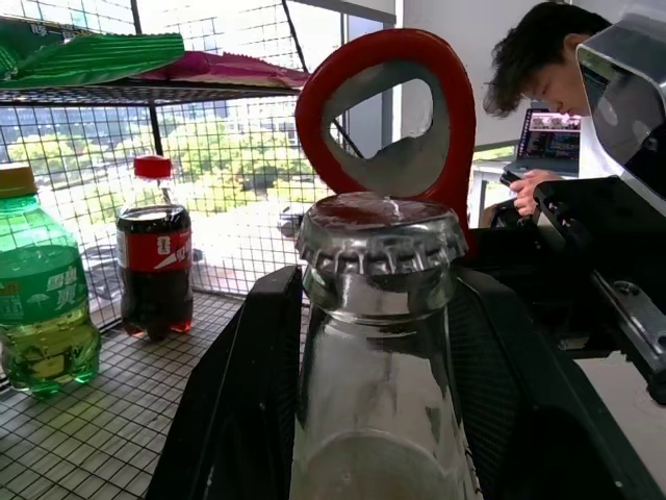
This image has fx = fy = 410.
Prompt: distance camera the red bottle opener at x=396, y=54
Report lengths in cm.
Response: approximately 8.6 cm

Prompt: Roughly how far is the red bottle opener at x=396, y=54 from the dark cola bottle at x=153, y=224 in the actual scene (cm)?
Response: approximately 29.6 cm

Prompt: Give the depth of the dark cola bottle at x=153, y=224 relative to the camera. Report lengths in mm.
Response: approximately 336 mm

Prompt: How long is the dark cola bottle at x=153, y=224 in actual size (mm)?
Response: approximately 158 mm

